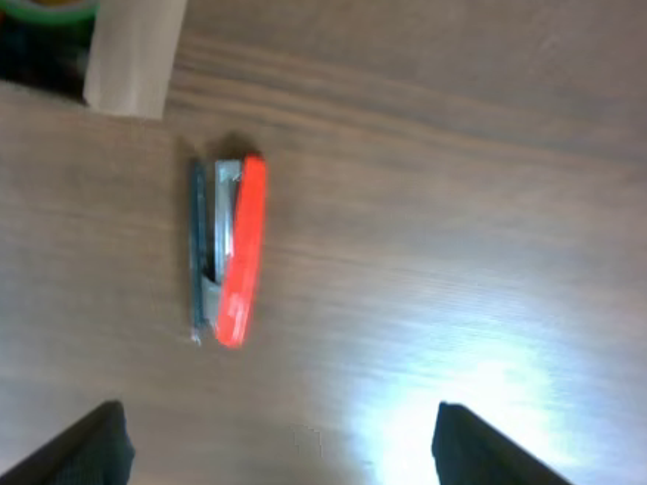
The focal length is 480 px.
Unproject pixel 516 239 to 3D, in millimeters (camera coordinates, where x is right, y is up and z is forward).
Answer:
(111, 2, 286)

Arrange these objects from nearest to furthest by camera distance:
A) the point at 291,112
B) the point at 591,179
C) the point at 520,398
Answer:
the point at 291,112 → the point at 591,179 → the point at 520,398

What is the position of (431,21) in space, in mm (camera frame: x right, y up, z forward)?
(56, 115, 256)

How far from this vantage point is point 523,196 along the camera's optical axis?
0.921 ft

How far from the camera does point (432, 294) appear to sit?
287 millimetres

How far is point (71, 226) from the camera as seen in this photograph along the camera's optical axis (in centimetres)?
25.6

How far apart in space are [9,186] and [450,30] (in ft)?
0.82

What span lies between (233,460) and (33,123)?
0.759 feet

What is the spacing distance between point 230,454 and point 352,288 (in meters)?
0.13

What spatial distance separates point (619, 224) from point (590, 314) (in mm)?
56

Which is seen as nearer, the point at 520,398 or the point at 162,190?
the point at 162,190

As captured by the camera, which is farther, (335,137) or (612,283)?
(612,283)

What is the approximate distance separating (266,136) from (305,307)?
10.0cm

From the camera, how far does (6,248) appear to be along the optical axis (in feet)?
0.84

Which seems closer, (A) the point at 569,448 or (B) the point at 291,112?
(B) the point at 291,112

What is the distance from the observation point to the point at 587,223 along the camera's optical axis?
0.29 meters

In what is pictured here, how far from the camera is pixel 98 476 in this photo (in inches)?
2.98

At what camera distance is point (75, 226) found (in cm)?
25.7

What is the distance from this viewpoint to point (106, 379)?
27.7 centimetres

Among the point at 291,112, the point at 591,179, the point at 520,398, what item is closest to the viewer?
the point at 291,112

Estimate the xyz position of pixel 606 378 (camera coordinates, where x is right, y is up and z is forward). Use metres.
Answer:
(0.176, -0.085, 0.312)

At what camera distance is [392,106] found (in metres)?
0.26

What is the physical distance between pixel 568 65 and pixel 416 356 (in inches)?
7.18
